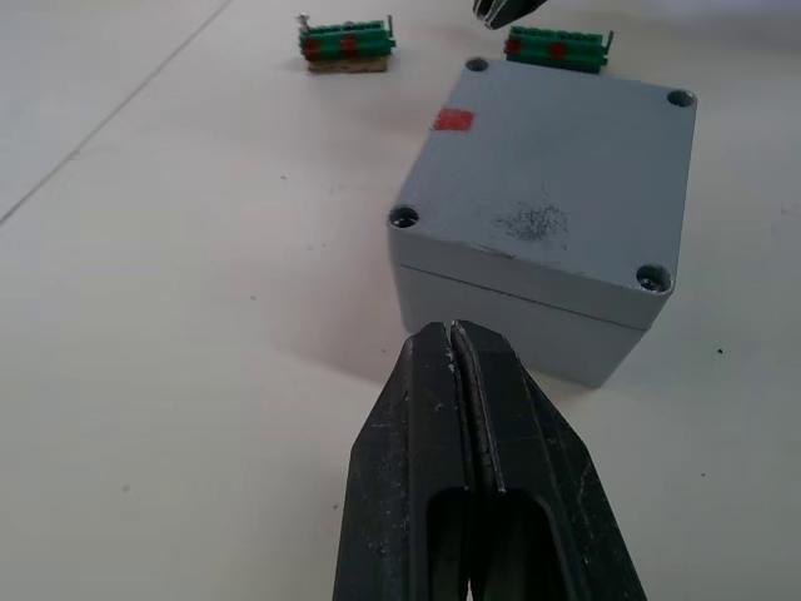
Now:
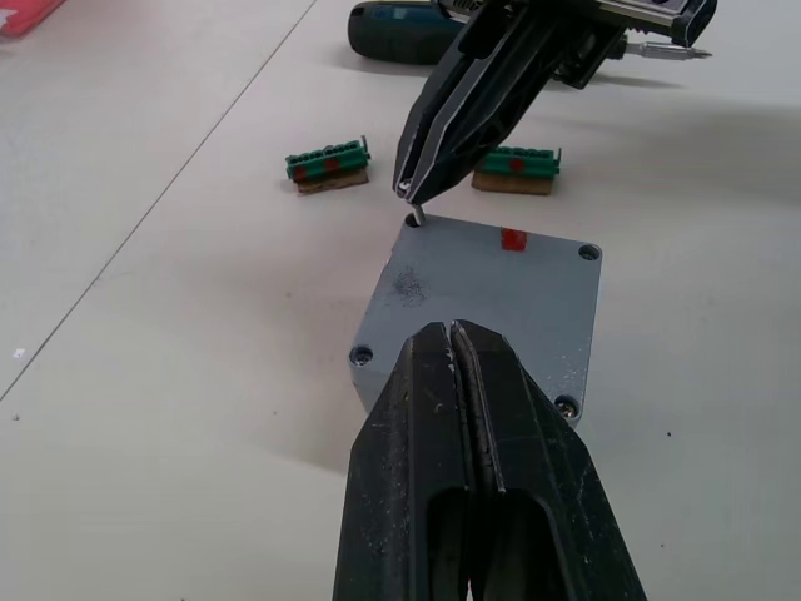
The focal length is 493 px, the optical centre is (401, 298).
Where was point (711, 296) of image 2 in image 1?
[782, 202]
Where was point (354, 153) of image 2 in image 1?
[376, 34]
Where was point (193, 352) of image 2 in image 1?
[174, 227]
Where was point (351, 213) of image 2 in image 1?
[365, 97]
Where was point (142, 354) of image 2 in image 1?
[117, 227]
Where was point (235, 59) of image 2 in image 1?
out of view
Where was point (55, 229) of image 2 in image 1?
[38, 100]
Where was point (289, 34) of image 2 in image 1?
out of view
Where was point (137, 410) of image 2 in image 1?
[105, 283]
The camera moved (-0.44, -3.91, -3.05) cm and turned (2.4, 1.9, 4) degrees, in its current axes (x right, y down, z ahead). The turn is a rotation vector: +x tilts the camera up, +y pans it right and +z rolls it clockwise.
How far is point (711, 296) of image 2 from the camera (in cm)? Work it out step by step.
Match in image 1: (782, 202)
Lens distortion: small
Corrected for the turn = (782, 202) rotated by (-2.4, -1.9, -4) degrees = (747, 200)
Disparity in y = 200 - 296 = -96 px
Pixels from centre = 200 - 298 = -98 px
Depth = (focal length * move down - pixels from centre * move ahead) / disparity = (493 * (-3.91) - (-98) * (-3.05)) / (-96) = (-1927.63 - 298.9) / (-96) = -2226.53 / (-96) = 23.2 cm
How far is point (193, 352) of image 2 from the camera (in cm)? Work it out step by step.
Match in image 1: (174, 227)
Lens distortion: small
Corrected for the turn = (174, 227) rotated by (-2.4, -1.9, -4) degrees = (151, 264)
Disparity in y = 264 - 352 = -88 px
Pixels from centre = 264 - 298 = -34 px
Depth = (focal length * move down - pixels from centre * move ahead) / disparity = (493 * (-3.91) - (-34) * (-3.05)) / (-88) = (-1927.63 - 103.7) / (-88) = -2031.33 / (-88) = 23.1 cm
